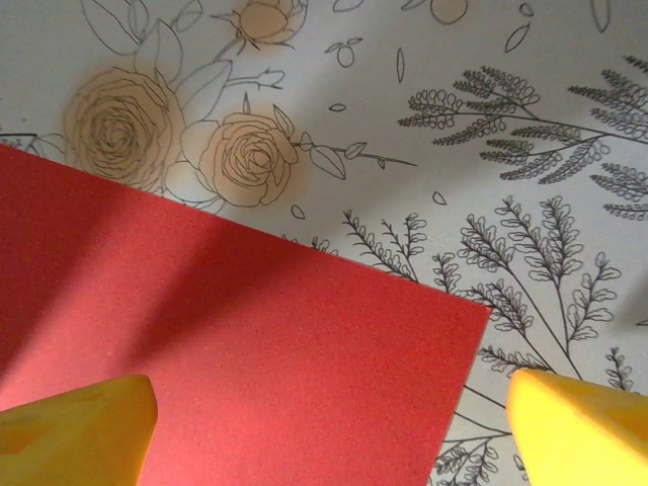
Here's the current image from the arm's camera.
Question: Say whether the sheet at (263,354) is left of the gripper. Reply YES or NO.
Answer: YES

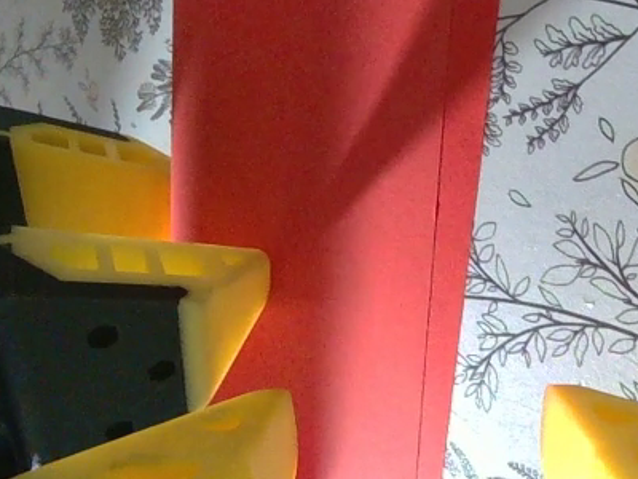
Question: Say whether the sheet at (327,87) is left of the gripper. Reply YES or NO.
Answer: YES

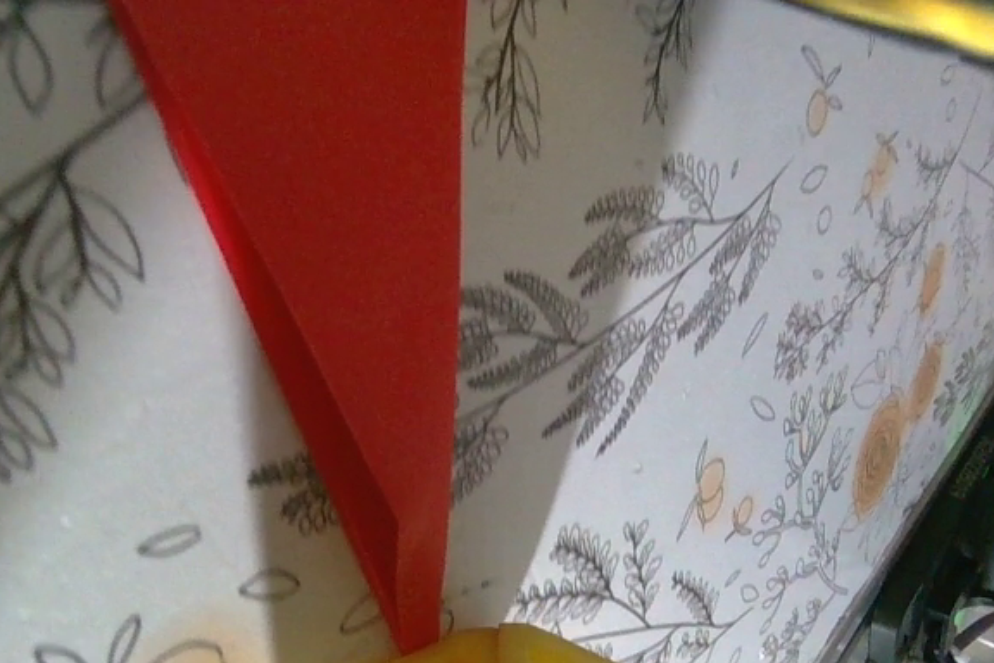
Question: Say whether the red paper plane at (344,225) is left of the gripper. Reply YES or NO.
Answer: YES

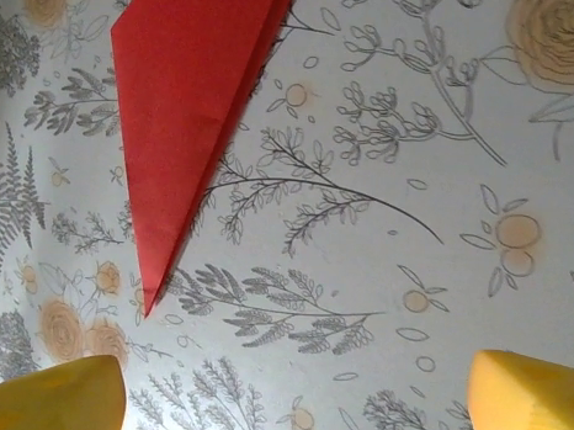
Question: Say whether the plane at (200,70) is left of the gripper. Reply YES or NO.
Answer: YES

